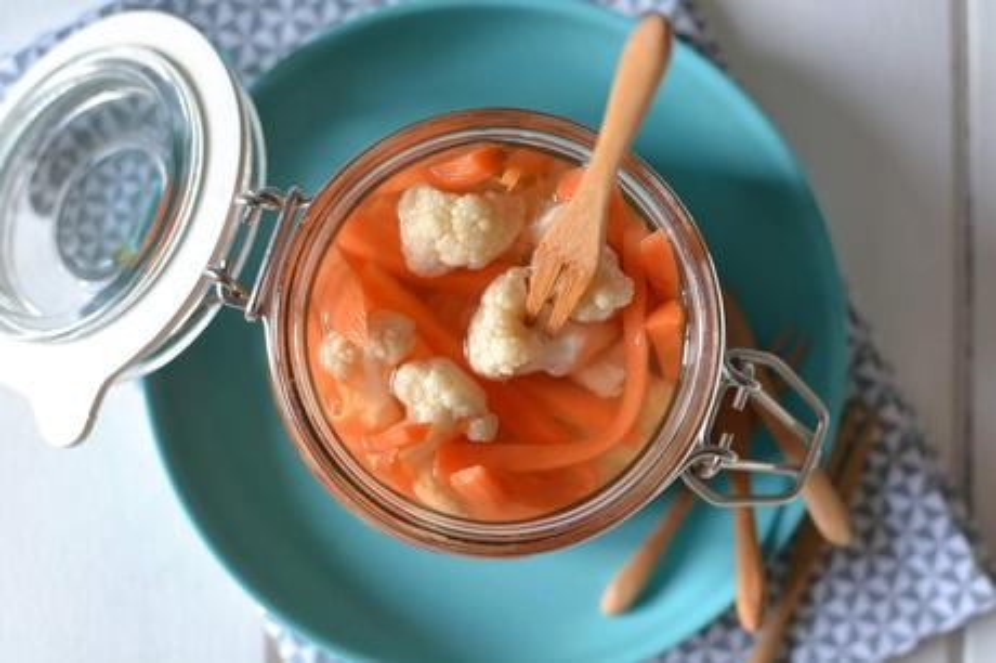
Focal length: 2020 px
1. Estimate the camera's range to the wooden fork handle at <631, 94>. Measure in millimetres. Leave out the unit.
424
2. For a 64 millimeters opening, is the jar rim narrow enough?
no
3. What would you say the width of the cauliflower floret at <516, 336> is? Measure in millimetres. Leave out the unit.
28
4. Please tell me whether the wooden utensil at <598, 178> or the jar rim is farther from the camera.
jar rim
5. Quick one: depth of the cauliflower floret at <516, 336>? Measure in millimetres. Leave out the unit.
493
